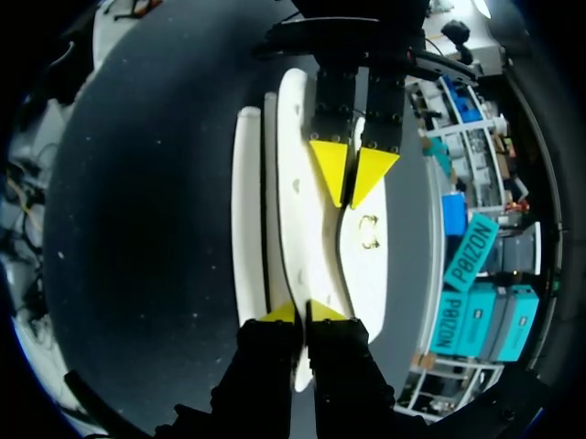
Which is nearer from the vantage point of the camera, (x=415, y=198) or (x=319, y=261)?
(x=319, y=261)

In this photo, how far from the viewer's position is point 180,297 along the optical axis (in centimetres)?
9.7

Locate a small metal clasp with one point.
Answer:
(368, 222)

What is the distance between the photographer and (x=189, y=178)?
10.5cm

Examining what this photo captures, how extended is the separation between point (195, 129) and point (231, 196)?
5.5 centimetres

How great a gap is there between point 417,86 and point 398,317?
3.720m

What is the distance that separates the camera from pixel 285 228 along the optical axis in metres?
0.099

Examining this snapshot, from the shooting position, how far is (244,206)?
0.427ft

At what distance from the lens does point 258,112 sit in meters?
0.135

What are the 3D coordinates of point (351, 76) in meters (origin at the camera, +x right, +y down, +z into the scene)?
(0.027, -0.085, 0.082)

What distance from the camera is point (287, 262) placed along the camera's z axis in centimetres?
9.7

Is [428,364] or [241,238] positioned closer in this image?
[241,238]

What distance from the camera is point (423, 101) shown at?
2.249 meters

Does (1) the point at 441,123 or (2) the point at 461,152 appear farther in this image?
(1) the point at 441,123

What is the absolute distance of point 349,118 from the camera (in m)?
0.092

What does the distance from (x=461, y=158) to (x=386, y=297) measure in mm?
2696

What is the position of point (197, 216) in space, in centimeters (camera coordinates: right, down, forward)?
(-6.5, -0.7, 10.9)

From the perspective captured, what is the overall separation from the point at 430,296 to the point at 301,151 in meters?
0.942
